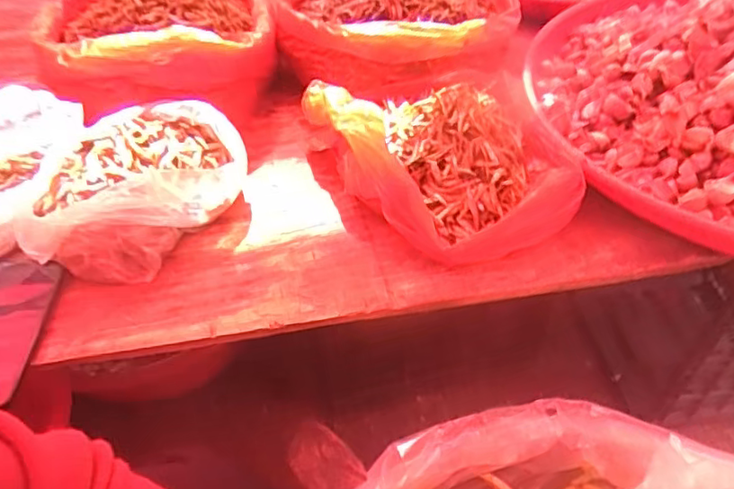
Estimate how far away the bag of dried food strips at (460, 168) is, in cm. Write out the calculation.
Edge pixels: (303, 94), (581, 204)
Actual span ~ 33.6 cm
Apparent span = sqrt((581 - 303)**2 + (204 - 94)**2) = 299 px
Focal length ~ 590 px
Depth = focal length * actual span / apparent span = 590 * 33.6 / 299 = 66.3 cm
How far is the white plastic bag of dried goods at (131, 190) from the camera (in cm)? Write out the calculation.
Edge pixels: (34, 189), (242, 188)
Actual span ~ 22.9 cm
Apparent span = sqrt((242 - 34)**2 + (189 - 188)**2) = 208 px
Depth = focal length * actual span / apparent span = 590 * 22.9 / 208 = 65.0 cm
